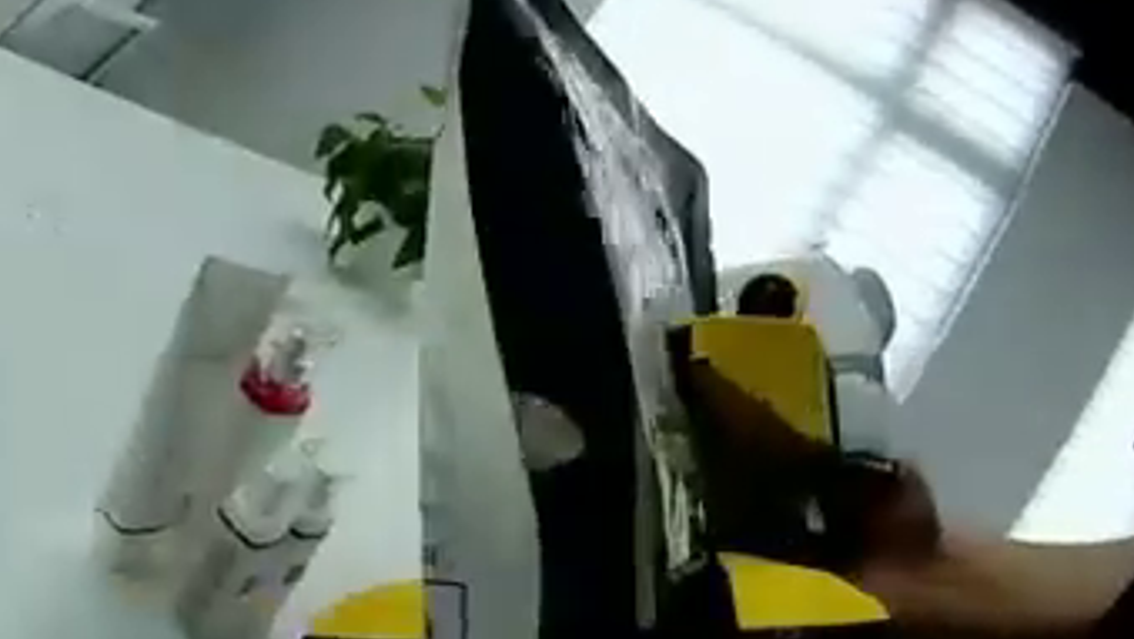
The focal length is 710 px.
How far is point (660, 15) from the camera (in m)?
2.715
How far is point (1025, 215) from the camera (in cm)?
222.8
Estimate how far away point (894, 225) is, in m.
2.400
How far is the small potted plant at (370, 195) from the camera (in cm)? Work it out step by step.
Real size ≈ 26.4 cm
Edge pixels: (364, 278), (376, 115)
Apparent size = sqrt((376 - 364)^2 + (278 - 115)^2) = 163 px
Depth = focal length * real size / apparent size = 710 * 26.4 / 163 = 115.0 cm
